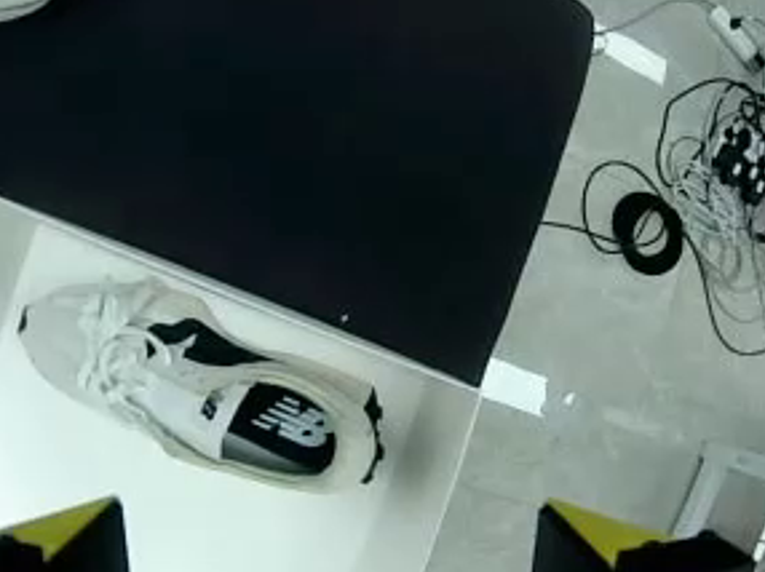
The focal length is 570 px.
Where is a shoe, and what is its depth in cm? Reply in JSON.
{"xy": [137, 351], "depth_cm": 37.2}
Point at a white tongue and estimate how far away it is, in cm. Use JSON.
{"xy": [196, 418], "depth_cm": 34.7}
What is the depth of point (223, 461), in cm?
36.2
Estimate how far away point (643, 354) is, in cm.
118.3
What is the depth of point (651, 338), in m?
1.183
